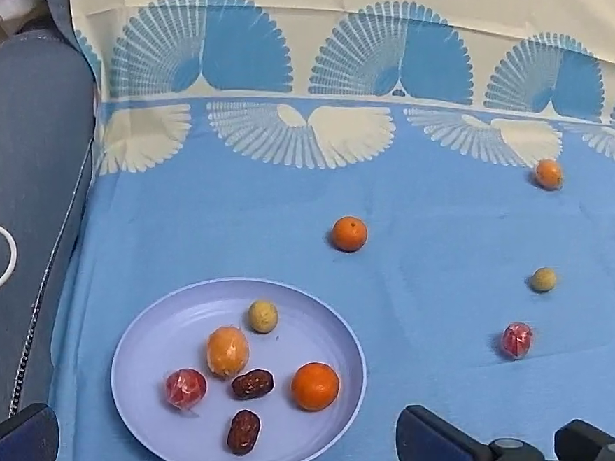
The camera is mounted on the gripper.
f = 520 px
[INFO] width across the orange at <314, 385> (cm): 4
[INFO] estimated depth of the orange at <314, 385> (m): 0.39
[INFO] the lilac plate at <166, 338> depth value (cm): 45
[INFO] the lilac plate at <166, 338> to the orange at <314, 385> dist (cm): 14
